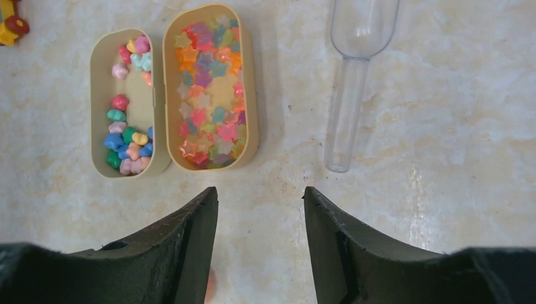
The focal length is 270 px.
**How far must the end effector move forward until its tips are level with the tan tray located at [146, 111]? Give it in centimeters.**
I'd say 21 cm.

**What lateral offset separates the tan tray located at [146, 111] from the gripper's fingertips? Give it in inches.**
I'd say 6 in to the left.

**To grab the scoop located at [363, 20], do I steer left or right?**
It's right for the scoop located at [363, 20].

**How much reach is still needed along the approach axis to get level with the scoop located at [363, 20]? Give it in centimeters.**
22 cm along the approach axis.

